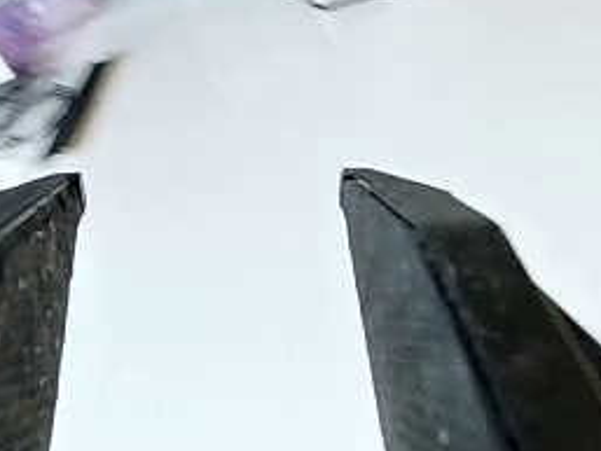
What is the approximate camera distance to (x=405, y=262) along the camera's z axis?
3.08 inches

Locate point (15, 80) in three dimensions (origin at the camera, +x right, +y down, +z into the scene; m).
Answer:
(-0.342, -0.173, 0.800)

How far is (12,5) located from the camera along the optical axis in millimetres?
828

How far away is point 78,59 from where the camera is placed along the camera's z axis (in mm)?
804

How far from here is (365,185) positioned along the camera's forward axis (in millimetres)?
93

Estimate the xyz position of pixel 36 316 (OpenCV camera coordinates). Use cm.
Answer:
(-3.0, 1.0, 7.7)

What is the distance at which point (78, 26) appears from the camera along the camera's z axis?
90.2cm

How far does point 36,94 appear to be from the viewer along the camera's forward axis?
0.753 metres

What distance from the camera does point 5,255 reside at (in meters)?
0.070

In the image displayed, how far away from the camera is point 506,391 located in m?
0.063

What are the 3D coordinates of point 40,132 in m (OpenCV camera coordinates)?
(-0.259, -0.092, 0.675)

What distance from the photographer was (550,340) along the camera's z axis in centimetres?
6.7
